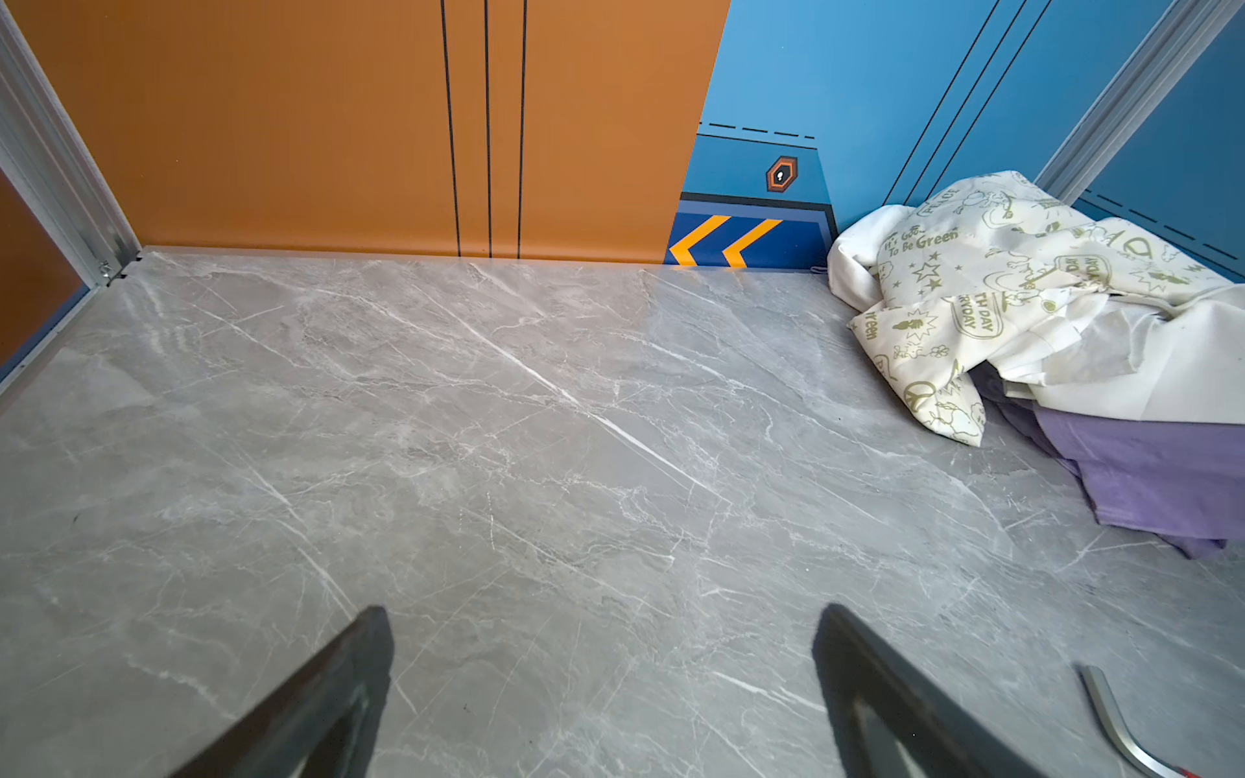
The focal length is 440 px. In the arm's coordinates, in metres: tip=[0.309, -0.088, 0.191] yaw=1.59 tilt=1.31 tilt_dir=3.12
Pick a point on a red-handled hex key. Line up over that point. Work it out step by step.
Red-handled hex key: at (1116, 723)
Where the gripper would land: below the picture
Gap right in the picture ≈ 0.348 m
Gap up in the picture ≈ 0.029 m
Picture right, in the arm's axes = (cos(yaw), sin(yaw)) = (cos(1.59), sin(1.59)) = (-0.019, 1.000)
Picture up, in the arm's axes = (-sin(yaw), cos(yaw)) = (-1.000, -0.019)
Move = gap right · picture right + gap up · picture up = 0.348 · (-0.019, 1.000) + 0.029 · (-1.000, -0.019) = (-0.036, 0.347) m
Target = tip + move = (0.309, -0.088) + (-0.036, 0.347) = (0.273, 0.259) m
Distance to move = √((-0.036)² + 0.347²) = 0.349 m
Lined up already (within 0.02 m)? 0.349 ≥ 0.02, so no
